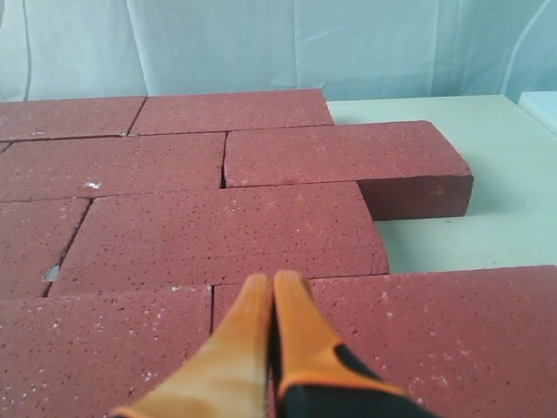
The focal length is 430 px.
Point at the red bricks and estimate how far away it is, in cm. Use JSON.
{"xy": [218, 231], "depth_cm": 33.9}
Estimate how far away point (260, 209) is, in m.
0.360
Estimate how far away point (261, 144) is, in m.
0.459
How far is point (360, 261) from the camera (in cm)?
30.6
